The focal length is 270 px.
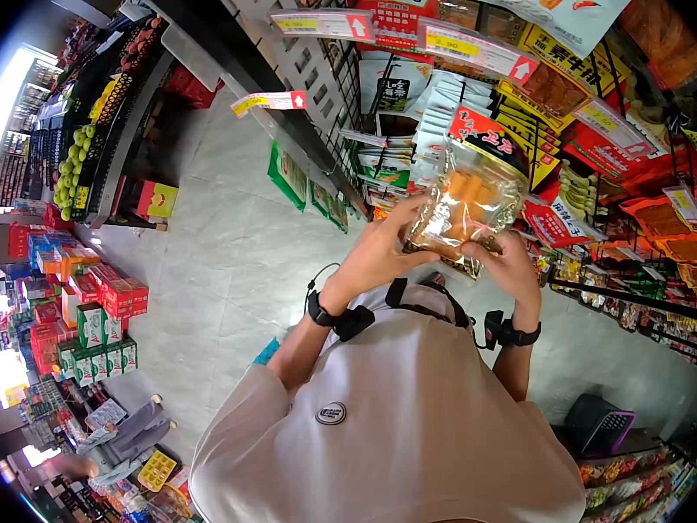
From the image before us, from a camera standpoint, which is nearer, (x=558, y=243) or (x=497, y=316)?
(x=497, y=316)

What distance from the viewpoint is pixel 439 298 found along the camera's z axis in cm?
53.0

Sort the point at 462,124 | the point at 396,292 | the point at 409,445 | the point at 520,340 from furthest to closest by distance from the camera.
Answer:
the point at 396,292 → the point at 520,340 → the point at 462,124 → the point at 409,445

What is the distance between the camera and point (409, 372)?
0.293 meters

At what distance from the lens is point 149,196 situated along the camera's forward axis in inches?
64.13

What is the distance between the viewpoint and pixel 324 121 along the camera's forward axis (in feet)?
1.680

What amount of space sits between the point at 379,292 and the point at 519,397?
1.194ft

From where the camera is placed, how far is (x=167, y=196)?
183.8 cm

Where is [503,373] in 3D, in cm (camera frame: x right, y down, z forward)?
(26.3, 19.3, 37.4)

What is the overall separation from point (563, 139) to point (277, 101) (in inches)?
22.61

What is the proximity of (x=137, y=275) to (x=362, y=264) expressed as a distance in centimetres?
257.7

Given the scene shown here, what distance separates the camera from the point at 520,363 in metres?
0.356

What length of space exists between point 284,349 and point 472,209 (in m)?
0.359

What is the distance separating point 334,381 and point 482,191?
0.314m

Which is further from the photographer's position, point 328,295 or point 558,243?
point 558,243

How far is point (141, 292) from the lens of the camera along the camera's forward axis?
1922 millimetres

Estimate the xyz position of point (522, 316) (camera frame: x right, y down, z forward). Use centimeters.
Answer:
(26.3, 8.3, 33.8)

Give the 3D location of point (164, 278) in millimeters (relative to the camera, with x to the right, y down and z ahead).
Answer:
(-1607, 144, 1931)

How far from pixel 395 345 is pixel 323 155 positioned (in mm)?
393

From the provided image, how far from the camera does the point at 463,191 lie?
32.2cm

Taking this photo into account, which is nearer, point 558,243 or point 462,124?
point 462,124

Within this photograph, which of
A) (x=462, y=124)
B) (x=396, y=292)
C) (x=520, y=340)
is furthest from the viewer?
(x=396, y=292)

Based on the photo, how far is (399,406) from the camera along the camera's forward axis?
9.49 inches
